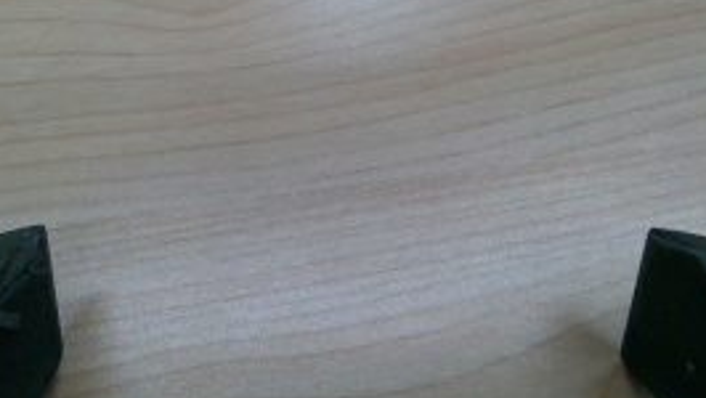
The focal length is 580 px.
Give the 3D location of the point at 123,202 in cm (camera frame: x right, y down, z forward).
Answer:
(-4.3, 0.1, 10.5)

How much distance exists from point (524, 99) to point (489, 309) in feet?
0.152

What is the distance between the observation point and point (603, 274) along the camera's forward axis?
108 millimetres

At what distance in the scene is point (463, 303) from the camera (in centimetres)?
10.3

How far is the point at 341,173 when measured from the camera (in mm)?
112

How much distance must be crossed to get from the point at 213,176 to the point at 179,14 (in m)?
0.042

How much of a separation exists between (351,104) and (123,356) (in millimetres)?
66

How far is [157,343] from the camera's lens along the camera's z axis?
0.093m

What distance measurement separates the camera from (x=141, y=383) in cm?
9.0

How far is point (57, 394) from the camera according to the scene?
8.8cm

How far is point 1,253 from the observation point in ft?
0.233

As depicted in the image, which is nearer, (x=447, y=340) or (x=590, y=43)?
(x=447, y=340)

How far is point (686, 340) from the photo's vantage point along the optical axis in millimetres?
78

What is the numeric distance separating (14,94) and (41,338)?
0.063 meters

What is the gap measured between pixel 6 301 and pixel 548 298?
86 millimetres

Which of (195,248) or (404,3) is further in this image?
(404,3)

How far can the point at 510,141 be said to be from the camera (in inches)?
4.70

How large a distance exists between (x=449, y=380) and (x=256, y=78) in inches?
2.78

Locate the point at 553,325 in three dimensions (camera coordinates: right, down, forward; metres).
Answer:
(0.034, 0.022, 0.102)

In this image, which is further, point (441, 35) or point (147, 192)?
point (441, 35)

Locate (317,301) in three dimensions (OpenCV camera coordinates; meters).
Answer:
(-0.006, 0.018, 0.100)
